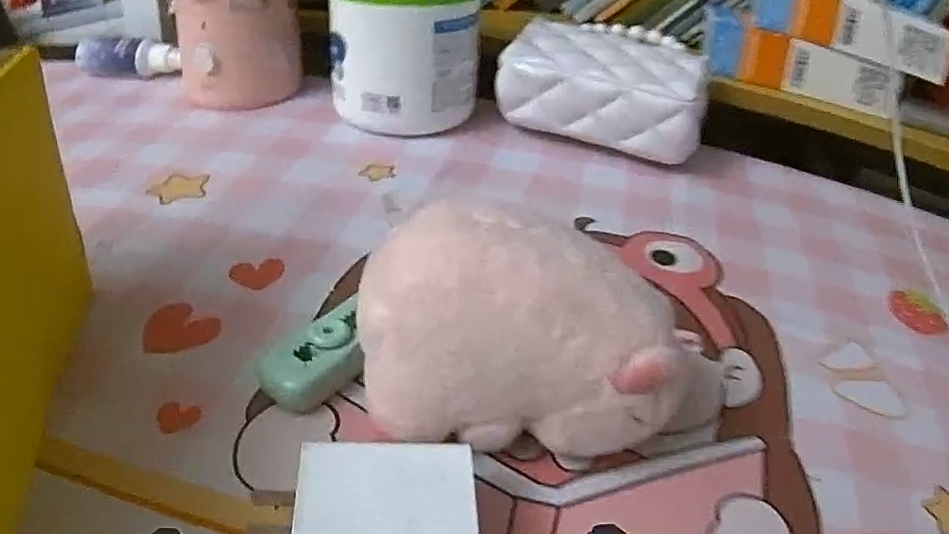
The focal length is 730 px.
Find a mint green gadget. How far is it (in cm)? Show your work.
Position in the image: (314, 357)
Edge pixels: (299, 330), (338, 393)
Size in the image = √((338 − 299)² + (393 − 330)²) = 74 px
Physical size ≈ 2.8 cm
Depth = focal length × physical size / size in the image = 730 × 2.8 / 74 = 27.6 cm
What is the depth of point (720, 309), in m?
0.31
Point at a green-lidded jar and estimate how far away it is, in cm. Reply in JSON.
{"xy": [402, 43], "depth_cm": 39.2}
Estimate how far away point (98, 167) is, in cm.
41.5
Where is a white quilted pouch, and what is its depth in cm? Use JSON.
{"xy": [599, 102], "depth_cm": 39.2}
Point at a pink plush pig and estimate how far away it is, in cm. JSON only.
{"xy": [520, 333], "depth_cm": 21.0}
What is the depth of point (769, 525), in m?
0.22
